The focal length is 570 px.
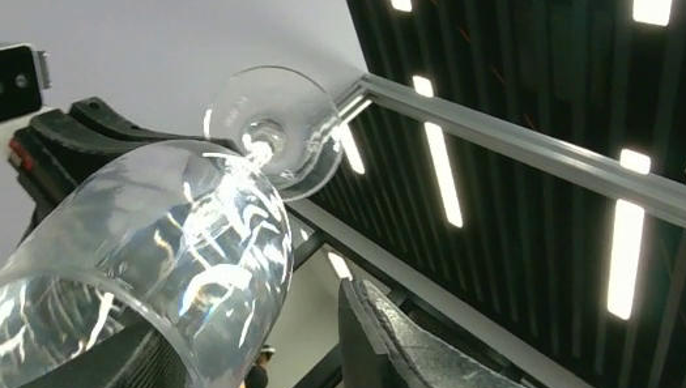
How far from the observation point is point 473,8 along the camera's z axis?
2.29 metres

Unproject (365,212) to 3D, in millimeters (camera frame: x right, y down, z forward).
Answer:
(153, 143, 4356)

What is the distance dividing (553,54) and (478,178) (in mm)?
1030

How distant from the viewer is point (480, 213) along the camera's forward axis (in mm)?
3318

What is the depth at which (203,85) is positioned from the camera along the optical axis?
75.7 cm

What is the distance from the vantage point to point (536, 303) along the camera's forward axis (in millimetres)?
3523

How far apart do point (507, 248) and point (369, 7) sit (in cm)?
156.7

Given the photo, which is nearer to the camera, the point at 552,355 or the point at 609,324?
the point at 609,324

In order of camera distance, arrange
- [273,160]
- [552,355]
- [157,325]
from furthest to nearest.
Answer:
[552,355] > [273,160] > [157,325]

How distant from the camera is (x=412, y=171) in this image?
3548 mm

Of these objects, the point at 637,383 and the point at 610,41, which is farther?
the point at 637,383

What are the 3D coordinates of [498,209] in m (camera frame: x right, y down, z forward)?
(0.817, 0.088, 3.149)

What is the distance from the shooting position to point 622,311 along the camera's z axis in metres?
2.98

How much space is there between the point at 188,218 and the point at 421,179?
341.5 cm

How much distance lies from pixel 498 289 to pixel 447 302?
1.617 ft

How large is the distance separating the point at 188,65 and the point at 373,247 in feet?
12.39

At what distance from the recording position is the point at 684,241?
247.4cm

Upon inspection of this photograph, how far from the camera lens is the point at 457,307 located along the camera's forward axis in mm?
4085

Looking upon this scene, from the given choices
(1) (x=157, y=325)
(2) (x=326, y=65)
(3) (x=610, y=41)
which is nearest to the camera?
(1) (x=157, y=325)

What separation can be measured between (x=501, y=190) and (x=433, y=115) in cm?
230.9

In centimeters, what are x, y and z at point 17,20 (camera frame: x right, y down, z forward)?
(-34.9, -18.8, 57.2)

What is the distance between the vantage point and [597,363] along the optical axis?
3496 mm

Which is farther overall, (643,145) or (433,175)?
(433,175)
